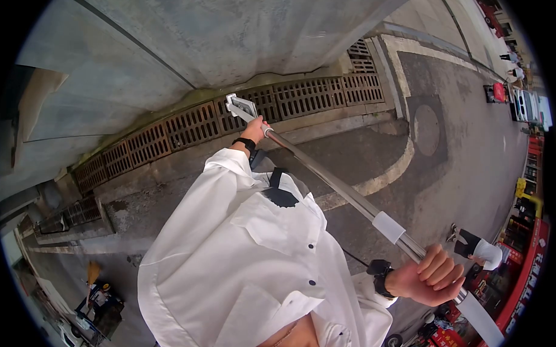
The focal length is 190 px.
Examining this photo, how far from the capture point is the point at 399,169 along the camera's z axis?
1.789 metres

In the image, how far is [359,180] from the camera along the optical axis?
177.3 centimetres

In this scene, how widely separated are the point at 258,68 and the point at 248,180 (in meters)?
1.142

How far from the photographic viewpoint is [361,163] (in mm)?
1732

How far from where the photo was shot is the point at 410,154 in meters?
1.832

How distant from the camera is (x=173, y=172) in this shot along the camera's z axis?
1401 mm

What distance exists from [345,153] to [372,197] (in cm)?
59.8

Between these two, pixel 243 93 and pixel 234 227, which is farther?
pixel 243 93

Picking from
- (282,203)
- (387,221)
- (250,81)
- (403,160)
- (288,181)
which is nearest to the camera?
(387,221)

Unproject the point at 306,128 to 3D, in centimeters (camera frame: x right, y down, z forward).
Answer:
(25.8, -40.4, 160.0)

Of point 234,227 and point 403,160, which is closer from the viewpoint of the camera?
point 234,227

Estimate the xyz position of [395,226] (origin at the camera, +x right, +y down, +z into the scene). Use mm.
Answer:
(188, 85, 245)

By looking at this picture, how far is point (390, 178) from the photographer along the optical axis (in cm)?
182.4

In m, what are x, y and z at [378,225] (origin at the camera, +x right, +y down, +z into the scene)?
(0.165, 0.084, 0.262)

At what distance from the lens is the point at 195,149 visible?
4.969 feet

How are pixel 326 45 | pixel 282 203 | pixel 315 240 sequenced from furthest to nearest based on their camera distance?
pixel 326 45
pixel 282 203
pixel 315 240

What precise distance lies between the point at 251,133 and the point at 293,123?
1061mm

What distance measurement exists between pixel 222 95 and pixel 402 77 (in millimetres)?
2072

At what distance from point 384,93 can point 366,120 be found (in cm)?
43.7

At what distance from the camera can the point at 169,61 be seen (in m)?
0.669

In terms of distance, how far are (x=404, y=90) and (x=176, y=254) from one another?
2460 millimetres

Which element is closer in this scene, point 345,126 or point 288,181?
point 288,181

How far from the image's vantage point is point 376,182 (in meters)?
1.789
